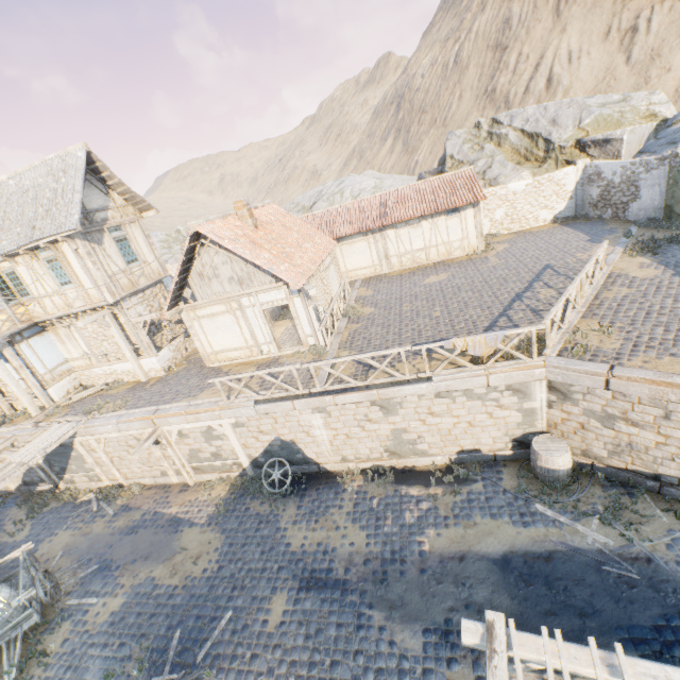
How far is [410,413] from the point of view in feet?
35.4

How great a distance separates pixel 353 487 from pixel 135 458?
7455 mm

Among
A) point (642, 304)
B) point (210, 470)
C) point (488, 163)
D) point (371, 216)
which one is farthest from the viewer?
point (488, 163)

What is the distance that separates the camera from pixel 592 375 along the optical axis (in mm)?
8516

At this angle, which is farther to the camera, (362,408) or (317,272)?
(317,272)

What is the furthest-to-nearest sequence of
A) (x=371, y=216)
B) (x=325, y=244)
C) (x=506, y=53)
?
(x=506, y=53), (x=371, y=216), (x=325, y=244)

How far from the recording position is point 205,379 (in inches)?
578

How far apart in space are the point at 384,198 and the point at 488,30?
165 feet

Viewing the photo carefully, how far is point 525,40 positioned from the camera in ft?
143

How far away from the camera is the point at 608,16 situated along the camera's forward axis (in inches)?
1469

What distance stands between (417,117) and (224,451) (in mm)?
63013

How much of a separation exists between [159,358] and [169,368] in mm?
714

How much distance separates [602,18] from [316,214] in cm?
4318

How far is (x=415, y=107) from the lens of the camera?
58812 mm

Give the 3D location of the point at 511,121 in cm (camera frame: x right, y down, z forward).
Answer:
(1279, -1628, 2534)

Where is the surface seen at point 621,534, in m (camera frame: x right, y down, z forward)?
(6.72, 4.66, 8.12)

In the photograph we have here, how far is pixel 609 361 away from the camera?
8.78 meters

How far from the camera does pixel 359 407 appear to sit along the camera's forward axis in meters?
11.0

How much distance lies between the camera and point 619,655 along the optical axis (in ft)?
14.0

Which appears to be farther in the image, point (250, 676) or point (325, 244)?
point (325, 244)

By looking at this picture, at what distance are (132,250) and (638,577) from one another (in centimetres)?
2063

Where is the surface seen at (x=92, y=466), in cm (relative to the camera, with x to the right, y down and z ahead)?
(-1070, 550, 1473)
